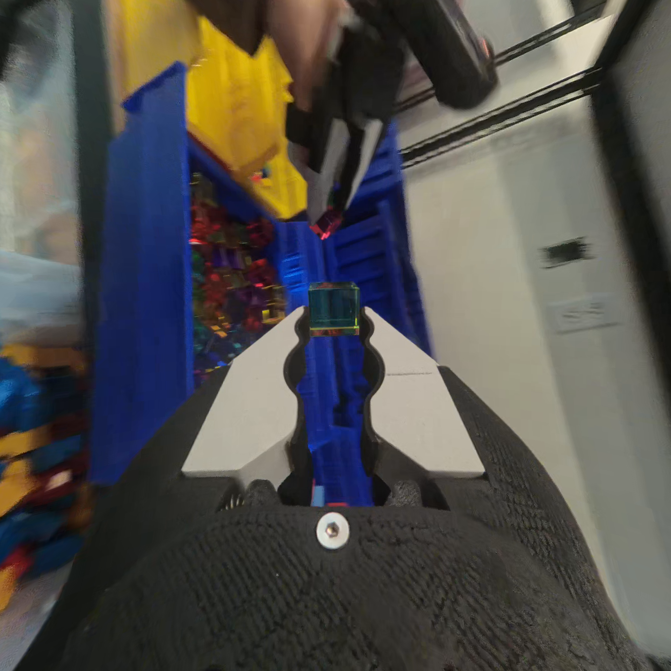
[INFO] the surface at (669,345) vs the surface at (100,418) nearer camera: surface at (100,418)
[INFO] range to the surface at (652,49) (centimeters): 48.9
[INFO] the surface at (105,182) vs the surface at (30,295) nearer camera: surface at (105,182)
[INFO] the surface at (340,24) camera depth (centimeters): 18.0
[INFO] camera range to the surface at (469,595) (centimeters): 4.3
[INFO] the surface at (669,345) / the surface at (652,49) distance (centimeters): 53.1
